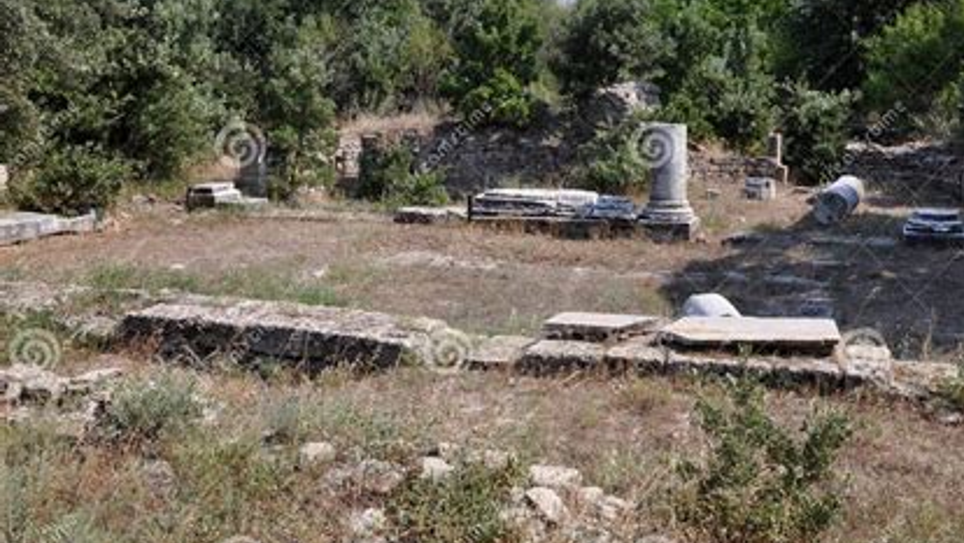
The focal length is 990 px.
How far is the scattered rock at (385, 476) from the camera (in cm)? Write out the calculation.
Opposite edges: (360, 477), (404, 476)
Actual size: about 18.9 cm
Size in pixels = sqrt((404 - 360)^2 + (477 - 476)^2) = 44 px
Depth = focal length * actual size / size in pixels = 990 * 18.9 / 44 = 425.2 cm
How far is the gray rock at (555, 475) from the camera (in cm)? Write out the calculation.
Opposite edges: (529, 474), (582, 478)
Actual size: about 23.8 cm
Size in pixels = sqrt((582 - 529)^2 + (478 - 474)^2) = 53 px
Depth = focal length * actual size / size in pixels = 990 * 23.8 / 53 = 444.6 cm
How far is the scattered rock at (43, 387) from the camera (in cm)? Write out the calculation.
Opposite edges: (21, 389), (65, 390)
Actual size: about 25.0 cm
Size in pixels = sqrt((65 - 21)^2 + (390 - 389)^2) = 44 px
Depth = focal length * actual size / size in pixels = 990 * 25.0 / 44 = 562.5 cm
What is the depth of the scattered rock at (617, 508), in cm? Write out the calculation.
Opposite edges: (598, 510), (632, 510)
Actual size: about 14.5 cm
Size in pixels = 632 - 598 = 34 px
Depth = focal length * actual size / size in pixels = 990 * 14.5 / 34 = 422.2 cm
